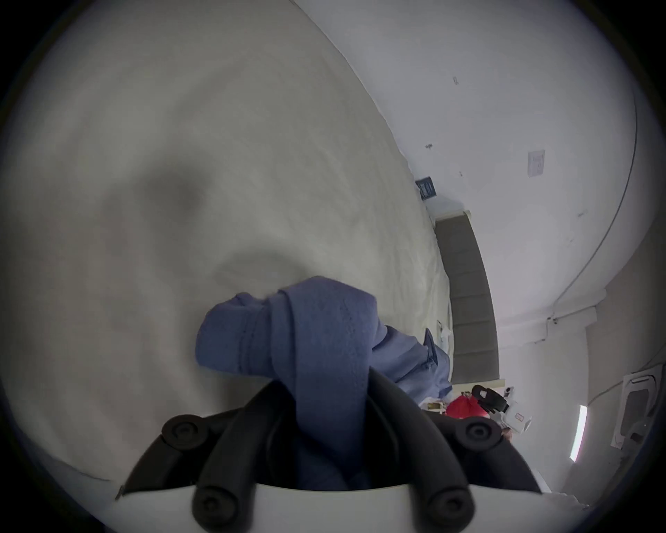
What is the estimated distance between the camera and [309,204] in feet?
0.542

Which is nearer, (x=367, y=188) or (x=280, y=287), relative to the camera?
(x=280, y=287)

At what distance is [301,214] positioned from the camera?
154 mm

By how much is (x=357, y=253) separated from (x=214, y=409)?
0.661ft

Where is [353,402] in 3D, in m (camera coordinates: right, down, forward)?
(0.008, 0.051, 0.064)

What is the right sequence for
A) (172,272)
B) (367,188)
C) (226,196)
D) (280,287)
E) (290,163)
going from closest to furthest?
(172,272)
(226,196)
(280,287)
(290,163)
(367,188)

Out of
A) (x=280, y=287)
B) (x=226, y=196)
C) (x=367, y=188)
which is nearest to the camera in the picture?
(x=226, y=196)

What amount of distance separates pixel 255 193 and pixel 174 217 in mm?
57

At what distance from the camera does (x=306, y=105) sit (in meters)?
0.191

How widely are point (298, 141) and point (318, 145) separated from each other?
0.038m

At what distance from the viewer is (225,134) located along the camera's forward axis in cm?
9.8

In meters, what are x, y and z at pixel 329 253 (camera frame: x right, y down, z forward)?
(-0.003, -0.012, 0.178)

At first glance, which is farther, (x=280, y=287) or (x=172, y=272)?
(x=280, y=287)

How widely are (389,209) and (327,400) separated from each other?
0.390 meters

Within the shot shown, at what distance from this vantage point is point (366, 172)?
0.318m

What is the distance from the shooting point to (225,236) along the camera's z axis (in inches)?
3.74

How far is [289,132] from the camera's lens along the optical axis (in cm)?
15.5

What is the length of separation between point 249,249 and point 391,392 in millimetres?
102

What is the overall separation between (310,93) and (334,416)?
33.8 cm

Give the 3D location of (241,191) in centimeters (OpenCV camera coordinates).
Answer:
(-5.6, -4.7, 10.7)

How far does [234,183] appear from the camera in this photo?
0.336ft

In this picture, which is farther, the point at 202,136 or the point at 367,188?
the point at 367,188

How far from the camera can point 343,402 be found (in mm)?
63
